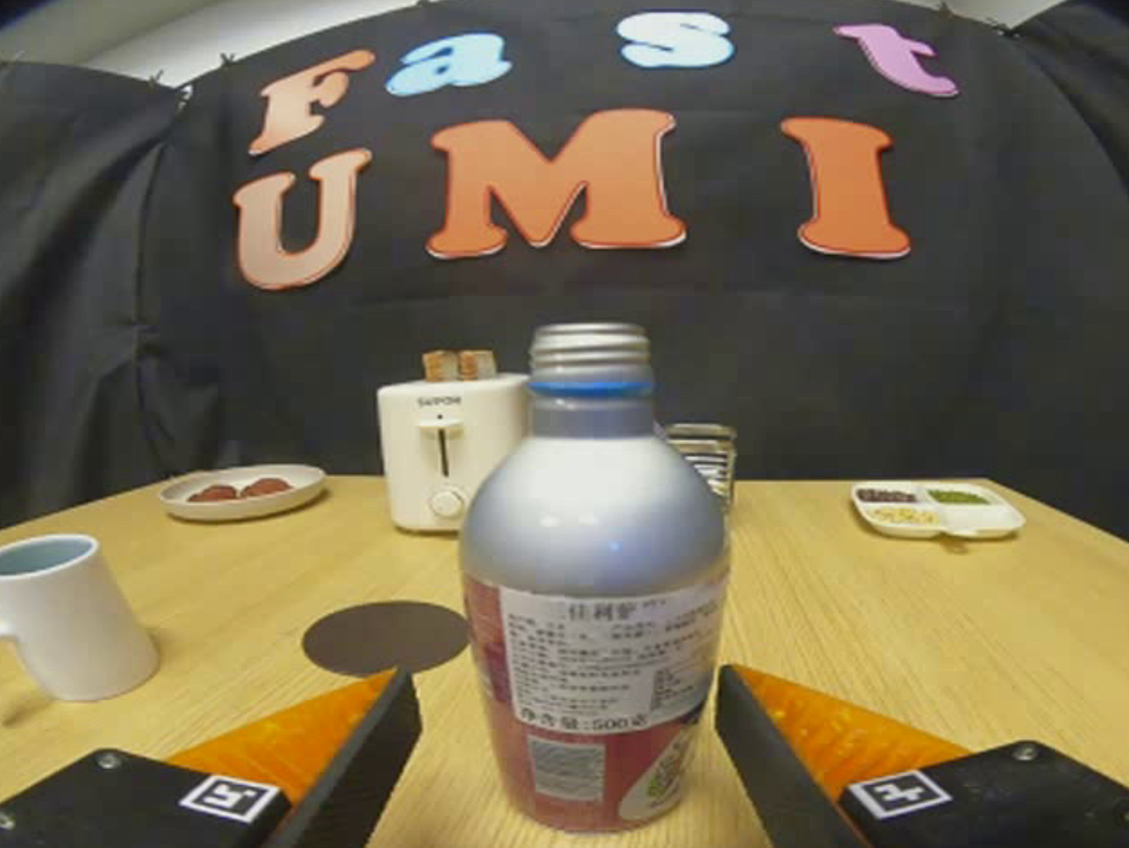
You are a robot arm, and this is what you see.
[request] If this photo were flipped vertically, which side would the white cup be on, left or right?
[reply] left
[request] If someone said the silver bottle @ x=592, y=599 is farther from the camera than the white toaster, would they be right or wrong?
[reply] wrong
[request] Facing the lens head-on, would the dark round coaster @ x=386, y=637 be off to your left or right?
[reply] right
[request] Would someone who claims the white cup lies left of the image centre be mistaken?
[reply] no
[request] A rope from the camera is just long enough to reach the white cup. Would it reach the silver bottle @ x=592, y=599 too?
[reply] yes
